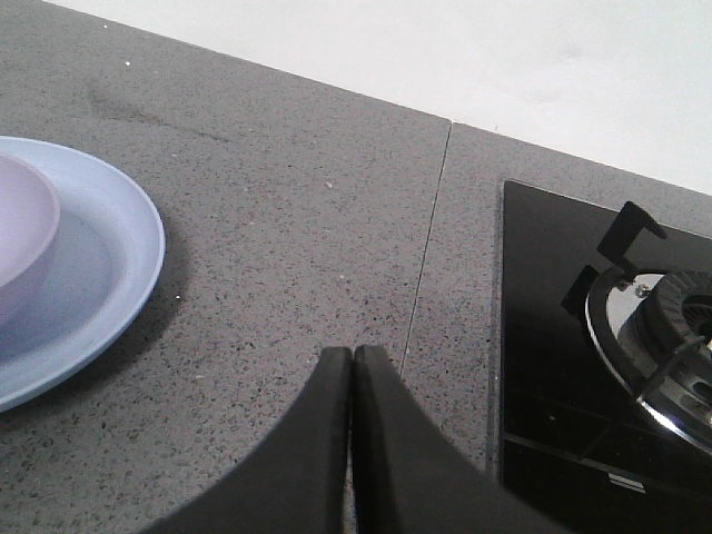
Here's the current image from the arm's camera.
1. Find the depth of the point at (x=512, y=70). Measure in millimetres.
554 millimetres or so.
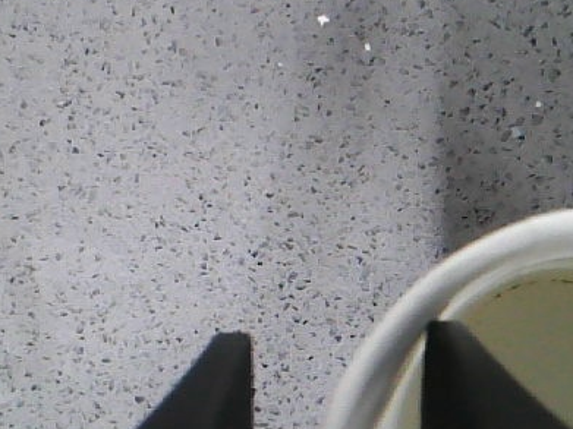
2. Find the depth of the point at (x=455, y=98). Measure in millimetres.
220 millimetres or so.
